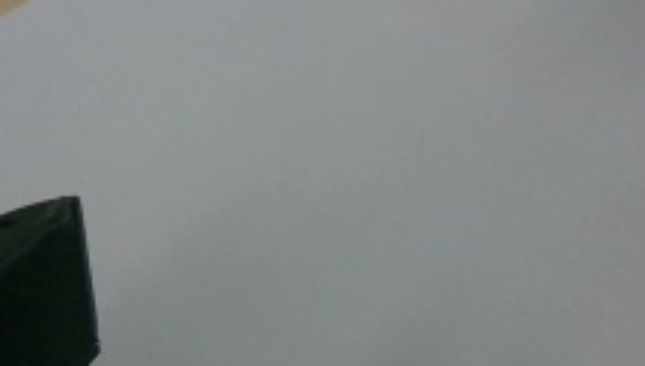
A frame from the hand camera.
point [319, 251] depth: 9.5 inches
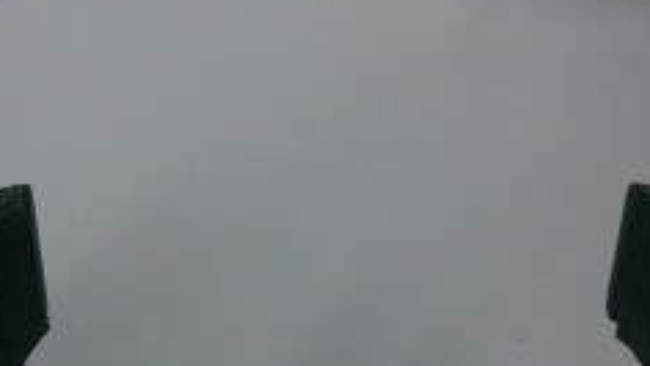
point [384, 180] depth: 10.2 inches
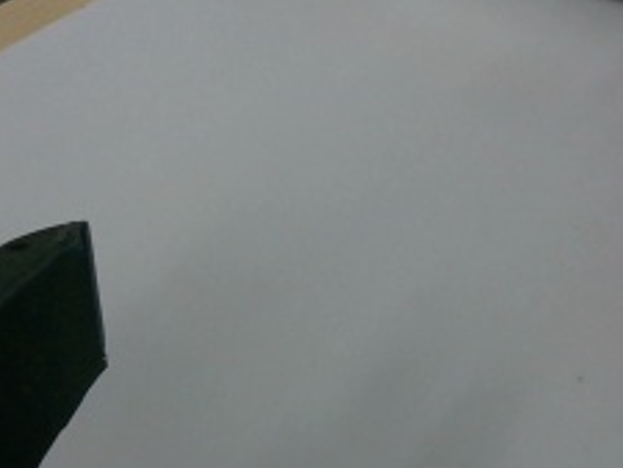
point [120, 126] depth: 12.0 inches
